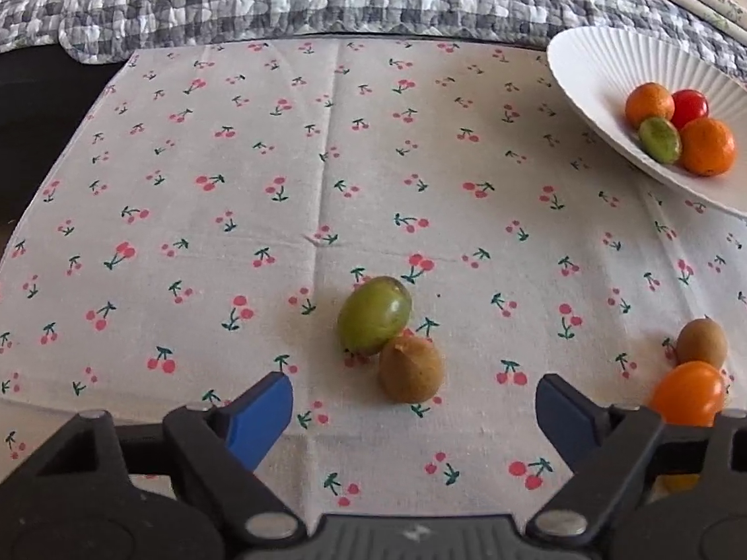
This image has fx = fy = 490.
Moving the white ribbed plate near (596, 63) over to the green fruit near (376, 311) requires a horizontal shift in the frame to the left.
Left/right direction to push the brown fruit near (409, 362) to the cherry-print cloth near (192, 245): left.
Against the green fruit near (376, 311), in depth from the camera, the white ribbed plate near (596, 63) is farther.
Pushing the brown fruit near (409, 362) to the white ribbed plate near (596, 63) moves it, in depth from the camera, farther
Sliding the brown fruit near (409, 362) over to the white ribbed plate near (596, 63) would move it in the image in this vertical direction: up.
